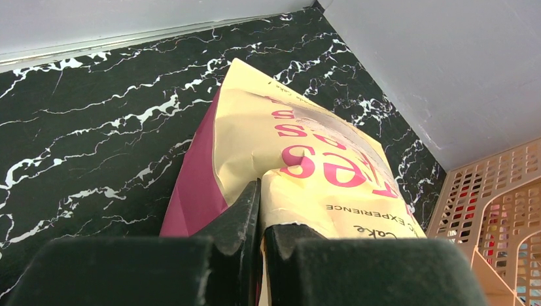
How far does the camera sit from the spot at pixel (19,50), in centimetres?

Looks like 29.9 cm.

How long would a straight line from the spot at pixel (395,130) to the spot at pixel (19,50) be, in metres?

Around 0.604 m, point to point.

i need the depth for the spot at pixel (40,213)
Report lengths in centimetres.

24.2 cm from the camera.

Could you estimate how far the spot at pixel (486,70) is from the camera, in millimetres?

Roughly 519 mm from the viewpoint.

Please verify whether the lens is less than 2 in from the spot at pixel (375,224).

no

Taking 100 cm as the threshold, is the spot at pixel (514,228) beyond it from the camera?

no

